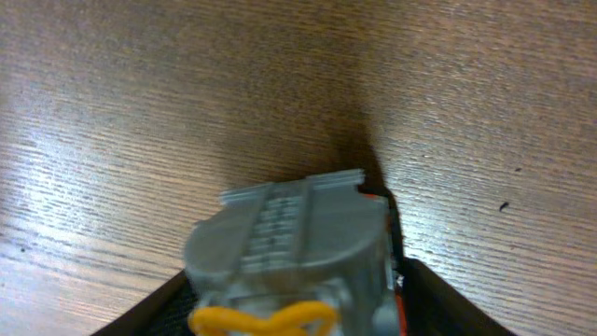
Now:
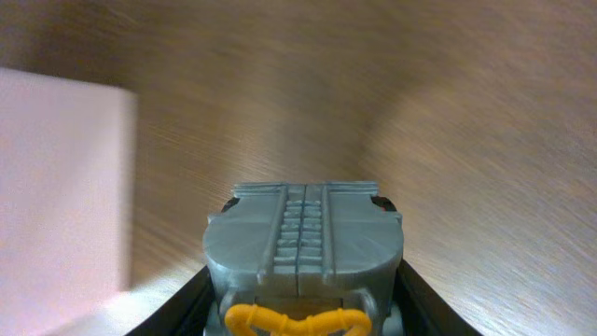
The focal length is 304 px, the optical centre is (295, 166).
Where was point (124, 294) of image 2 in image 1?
out of view
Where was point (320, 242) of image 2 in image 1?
moved
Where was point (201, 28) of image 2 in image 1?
out of view
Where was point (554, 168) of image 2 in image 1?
[427, 24]
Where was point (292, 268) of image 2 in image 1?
moved
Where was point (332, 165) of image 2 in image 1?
[141, 58]
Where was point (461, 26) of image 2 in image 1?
out of view
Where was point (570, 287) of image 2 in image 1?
[444, 176]
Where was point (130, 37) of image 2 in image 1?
out of view
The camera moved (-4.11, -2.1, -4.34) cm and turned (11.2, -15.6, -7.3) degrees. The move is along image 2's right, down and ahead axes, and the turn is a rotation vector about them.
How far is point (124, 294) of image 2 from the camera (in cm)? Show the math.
Same point in image 1: out of view, so can't triangulate
Estimated depth ≈ 26.6 cm
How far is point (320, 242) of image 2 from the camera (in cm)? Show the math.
Same point in image 1: it moved, so can't triangulate
Estimated depth ≈ 7.8 cm
